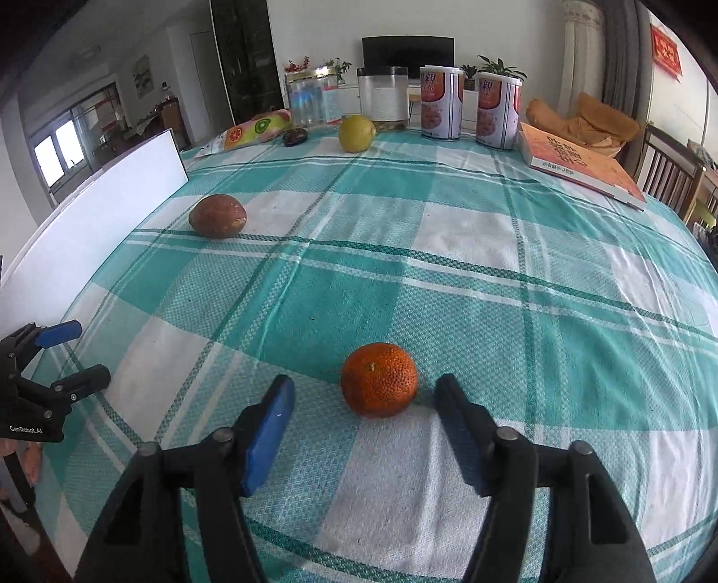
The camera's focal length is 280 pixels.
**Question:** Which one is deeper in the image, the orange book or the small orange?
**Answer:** The orange book.

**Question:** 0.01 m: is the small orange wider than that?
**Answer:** Yes.

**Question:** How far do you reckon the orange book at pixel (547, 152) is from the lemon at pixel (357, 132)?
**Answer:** 0.257 m.

